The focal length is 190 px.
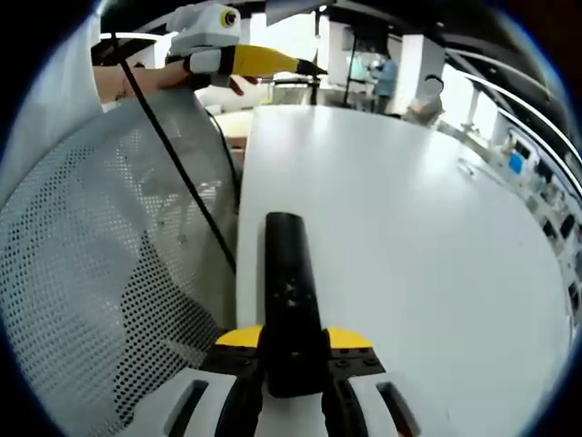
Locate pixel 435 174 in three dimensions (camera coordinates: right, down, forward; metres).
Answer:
(0.293, -0.121, 0.301)

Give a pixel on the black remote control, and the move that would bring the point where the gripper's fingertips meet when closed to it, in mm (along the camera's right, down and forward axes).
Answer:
[289, 300], offset (-13, -15, -18)

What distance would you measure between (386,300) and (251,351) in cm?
11.1

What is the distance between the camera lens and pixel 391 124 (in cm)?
55.0

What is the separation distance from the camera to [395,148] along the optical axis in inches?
14.22

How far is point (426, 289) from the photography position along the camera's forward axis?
0.456ft

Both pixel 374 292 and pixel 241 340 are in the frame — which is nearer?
pixel 241 340

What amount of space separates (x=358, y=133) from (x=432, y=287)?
401 mm

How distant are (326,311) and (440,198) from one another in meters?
0.268

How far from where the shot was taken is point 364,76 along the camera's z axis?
1.277 meters

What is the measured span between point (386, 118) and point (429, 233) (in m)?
0.665

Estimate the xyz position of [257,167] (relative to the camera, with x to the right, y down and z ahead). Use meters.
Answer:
(-0.049, -0.095, 0.260)

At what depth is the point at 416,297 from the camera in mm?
134

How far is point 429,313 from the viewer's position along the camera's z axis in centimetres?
12.3

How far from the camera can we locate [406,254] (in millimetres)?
166

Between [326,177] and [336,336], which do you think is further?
[326,177]

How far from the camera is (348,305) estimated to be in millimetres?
133

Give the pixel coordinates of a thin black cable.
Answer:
[181,170]

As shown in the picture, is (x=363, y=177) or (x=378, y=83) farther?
(x=378, y=83)
